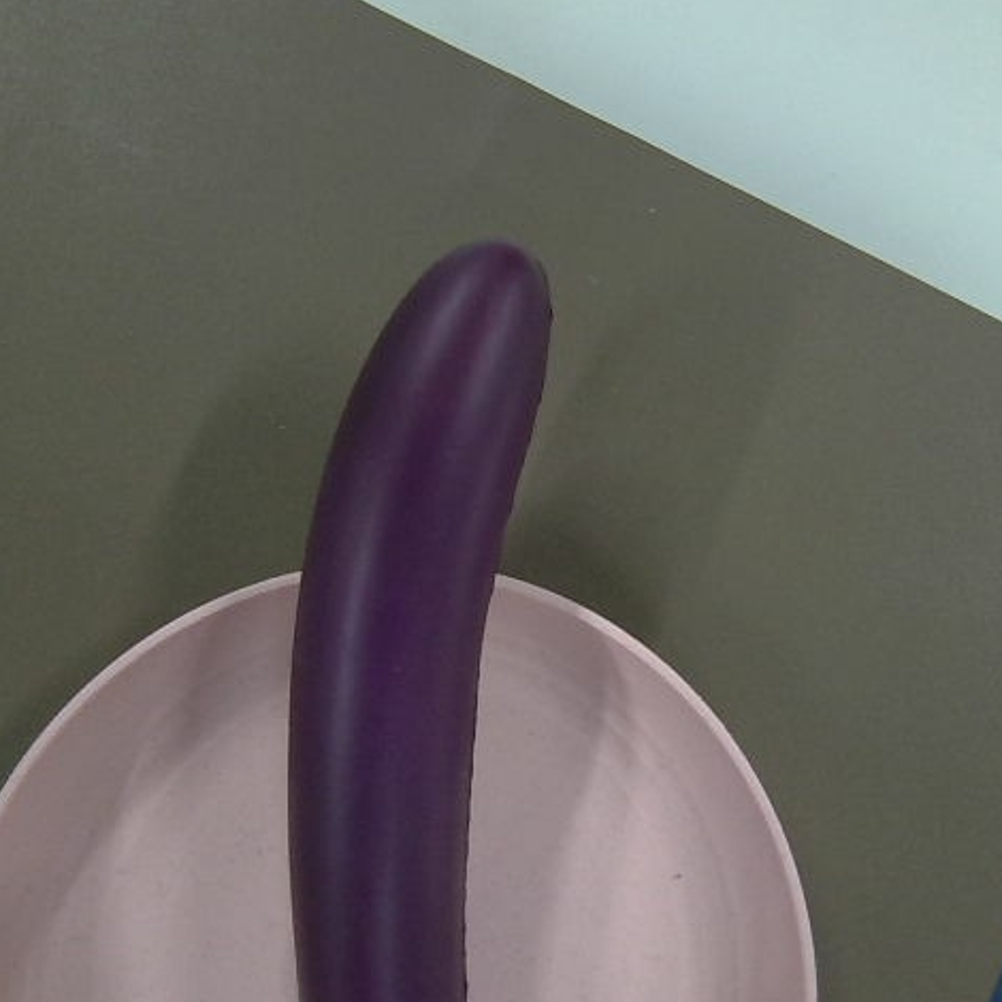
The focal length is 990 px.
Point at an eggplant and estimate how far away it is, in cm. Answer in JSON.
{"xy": [435, 431], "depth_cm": 20.2}
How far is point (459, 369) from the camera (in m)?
0.20
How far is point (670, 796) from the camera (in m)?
0.25
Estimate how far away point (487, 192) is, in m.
0.28
